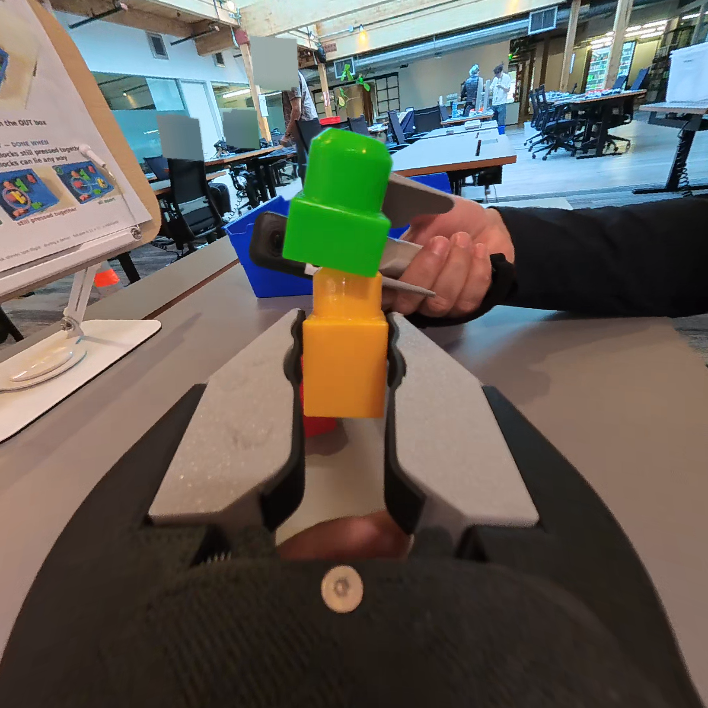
### I'd like the distance from the camera to the surface at <627, 262>.
284 millimeters, roughly.

### Of the two, the surface at <332, 320> and the surface at <490, 562>, which one is farther back?
The surface at <332, 320>, it's more distant.

### How far off is the surface at <394, 295> from whoever took this picture?
244 millimeters from the camera.

